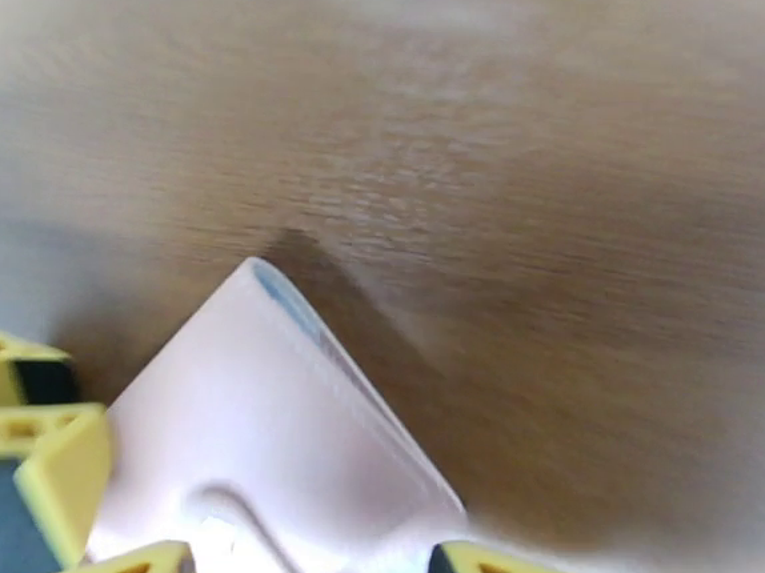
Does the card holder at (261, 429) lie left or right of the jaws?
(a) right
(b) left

b

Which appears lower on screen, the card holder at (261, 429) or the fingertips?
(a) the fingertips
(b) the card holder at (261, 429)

a

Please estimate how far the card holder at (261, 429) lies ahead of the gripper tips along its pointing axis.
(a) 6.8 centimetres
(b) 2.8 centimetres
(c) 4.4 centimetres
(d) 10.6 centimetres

c

